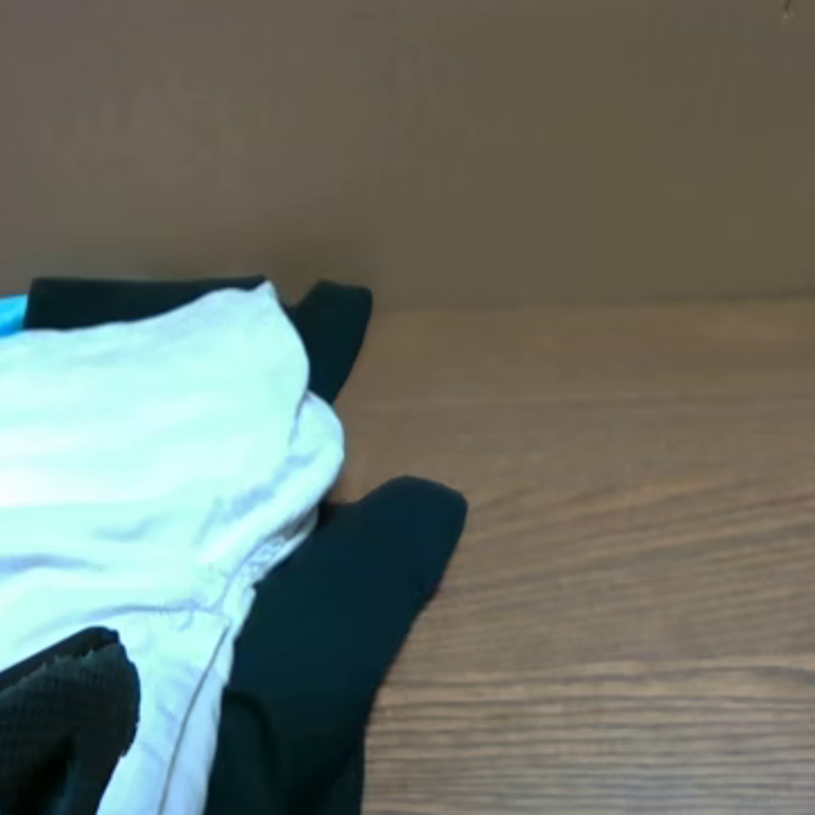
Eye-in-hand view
how far do the fingers have to go forward to get to the beige shorts at (5, 521)
(a) 89 millimetres
(b) 170 millimetres
(c) 46 millimetres
b
How far should you strafe to line up with the beige shorts at (5, 521)?
(a) 190 millimetres to the left
(b) 190 millimetres to the right
a
